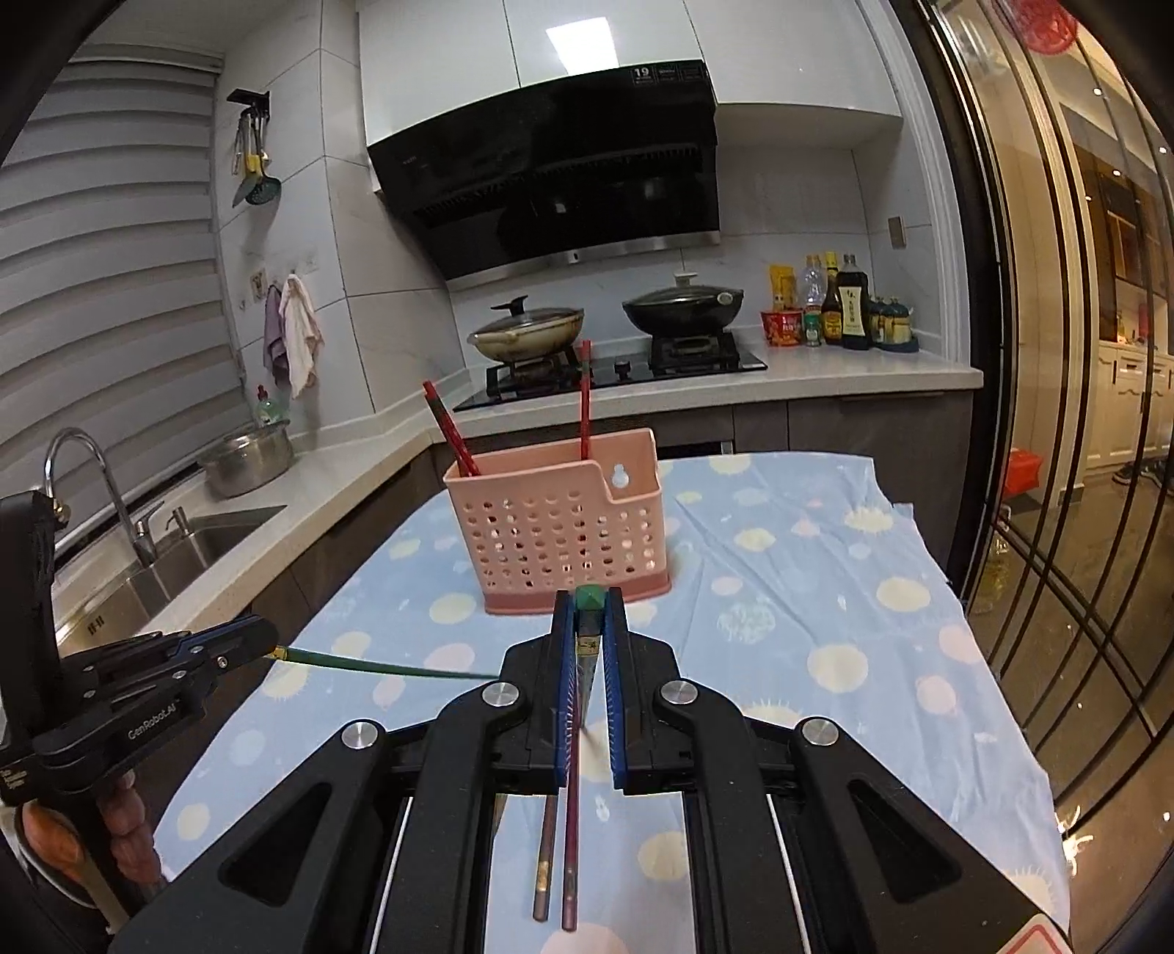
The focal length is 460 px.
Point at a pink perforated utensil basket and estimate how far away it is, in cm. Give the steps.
Position in the image: (544, 518)
Opposite edges: (465, 538), (662, 510)
Size in the image = sqrt((662 - 465)^2 + (538 - 510)^2) = 199 px
Actual size: about 17.7 cm
Depth = focal length * actual size / size in the image = 460 * 17.7 / 199 = 40.9 cm
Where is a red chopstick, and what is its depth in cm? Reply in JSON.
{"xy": [442, 415], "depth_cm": 41.2}
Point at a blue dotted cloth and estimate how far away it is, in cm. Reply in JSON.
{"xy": [808, 601], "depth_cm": 36.6}
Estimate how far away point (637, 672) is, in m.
0.088
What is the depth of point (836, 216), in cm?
111.5
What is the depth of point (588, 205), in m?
1.123
